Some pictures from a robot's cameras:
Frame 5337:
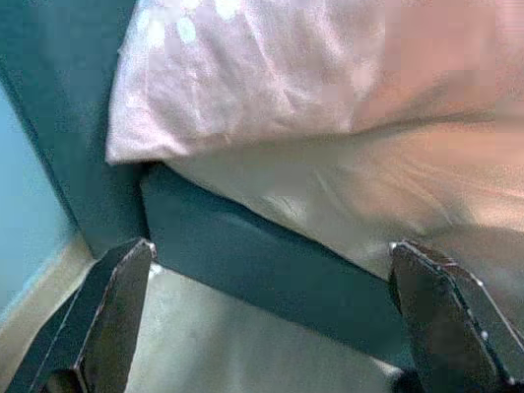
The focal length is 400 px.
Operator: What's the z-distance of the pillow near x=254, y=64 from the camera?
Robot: 269 mm.
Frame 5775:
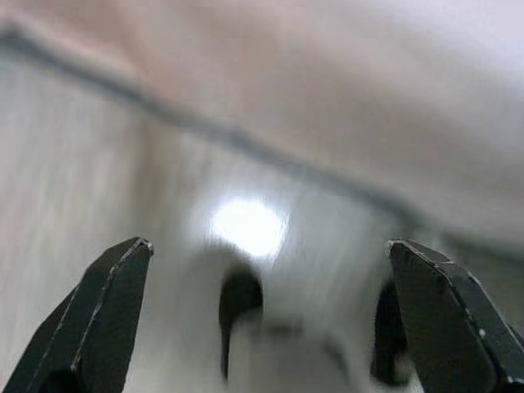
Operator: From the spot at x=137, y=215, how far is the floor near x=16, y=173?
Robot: 194 mm.
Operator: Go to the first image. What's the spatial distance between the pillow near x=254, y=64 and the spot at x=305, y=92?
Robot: 39 mm.
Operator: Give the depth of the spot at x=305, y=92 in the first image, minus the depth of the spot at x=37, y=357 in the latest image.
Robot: 211 mm.
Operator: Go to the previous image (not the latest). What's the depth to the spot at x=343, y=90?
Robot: 268 mm.
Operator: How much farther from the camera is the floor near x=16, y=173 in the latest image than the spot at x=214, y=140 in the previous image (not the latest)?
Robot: 259 mm.
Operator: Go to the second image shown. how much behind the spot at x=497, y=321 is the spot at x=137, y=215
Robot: 540 mm.
